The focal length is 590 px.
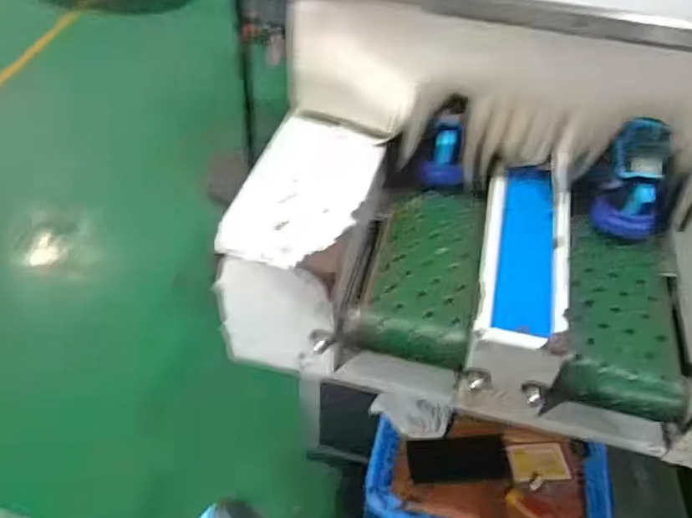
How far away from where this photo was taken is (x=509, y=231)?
32.23 inches

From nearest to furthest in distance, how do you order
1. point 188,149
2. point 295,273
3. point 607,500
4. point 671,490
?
point 295,273, point 607,500, point 671,490, point 188,149

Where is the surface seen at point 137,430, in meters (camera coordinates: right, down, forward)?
(-0.640, 0.527, 1.805)

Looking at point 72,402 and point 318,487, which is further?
point 72,402

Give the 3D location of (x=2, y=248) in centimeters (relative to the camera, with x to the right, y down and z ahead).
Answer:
(-109.2, -3.3, 186.8)

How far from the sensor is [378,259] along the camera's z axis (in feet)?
2.635

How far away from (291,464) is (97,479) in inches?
25.57

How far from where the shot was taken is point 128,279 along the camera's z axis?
1943mm

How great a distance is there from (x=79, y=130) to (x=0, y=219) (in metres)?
0.373

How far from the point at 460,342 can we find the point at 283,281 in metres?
0.229

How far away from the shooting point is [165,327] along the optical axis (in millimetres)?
1882

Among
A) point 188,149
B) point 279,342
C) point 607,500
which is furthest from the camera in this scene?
point 188,149

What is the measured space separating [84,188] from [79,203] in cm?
5.3

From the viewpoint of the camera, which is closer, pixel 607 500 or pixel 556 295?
pixel 556 295

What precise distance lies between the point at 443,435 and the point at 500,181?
17.26 inches

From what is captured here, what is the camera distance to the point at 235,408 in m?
1.880

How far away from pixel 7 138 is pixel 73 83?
0.861 feet

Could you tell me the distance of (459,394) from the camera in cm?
73.4

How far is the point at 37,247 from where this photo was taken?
6.374ft

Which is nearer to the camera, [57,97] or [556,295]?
[556,295]

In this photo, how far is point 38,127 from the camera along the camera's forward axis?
1855mm

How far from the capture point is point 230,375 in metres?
1.885

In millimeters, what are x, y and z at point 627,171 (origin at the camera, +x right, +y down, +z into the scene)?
(379, -118, 793)
